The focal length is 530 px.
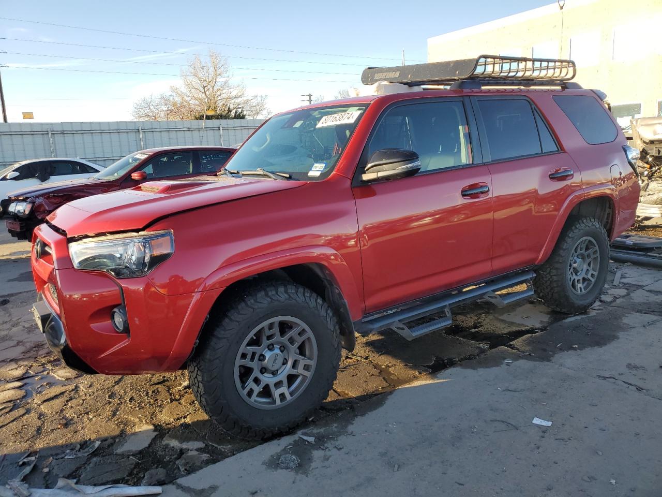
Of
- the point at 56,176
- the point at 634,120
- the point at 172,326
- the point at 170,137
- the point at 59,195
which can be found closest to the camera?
the point at 172,326

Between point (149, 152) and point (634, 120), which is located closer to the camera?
point (149, 152)

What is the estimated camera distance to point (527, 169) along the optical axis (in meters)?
4.17

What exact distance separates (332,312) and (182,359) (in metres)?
0.92

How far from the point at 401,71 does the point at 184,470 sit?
383 cm

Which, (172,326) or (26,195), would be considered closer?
(172,326)

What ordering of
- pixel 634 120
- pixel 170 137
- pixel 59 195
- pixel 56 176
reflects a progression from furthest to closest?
pixel 170 137 > pixel 56 176 > pixel 634 120 > pixel 59 195

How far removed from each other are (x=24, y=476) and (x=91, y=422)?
1.83ft

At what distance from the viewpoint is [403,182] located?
345 cm

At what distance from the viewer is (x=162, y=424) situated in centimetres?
320

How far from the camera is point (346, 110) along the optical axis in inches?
146

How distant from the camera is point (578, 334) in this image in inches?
173

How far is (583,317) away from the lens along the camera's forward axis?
483 cm

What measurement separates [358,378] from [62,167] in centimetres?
1281

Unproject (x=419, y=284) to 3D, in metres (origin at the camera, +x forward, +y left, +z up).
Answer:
(3.60, -0.60, -0.25)

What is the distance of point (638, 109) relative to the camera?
2322cm

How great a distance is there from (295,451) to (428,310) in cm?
134

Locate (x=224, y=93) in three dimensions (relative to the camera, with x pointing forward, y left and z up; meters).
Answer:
(47.22, 9.44, 13.71)

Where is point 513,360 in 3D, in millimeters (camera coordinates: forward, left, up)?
(3932, -1348, -828)

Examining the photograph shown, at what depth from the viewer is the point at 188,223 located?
2660mm

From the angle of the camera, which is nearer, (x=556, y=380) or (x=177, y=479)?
(x=177, y=479)

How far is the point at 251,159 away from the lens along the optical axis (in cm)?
401

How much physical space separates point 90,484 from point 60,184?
25.2ft
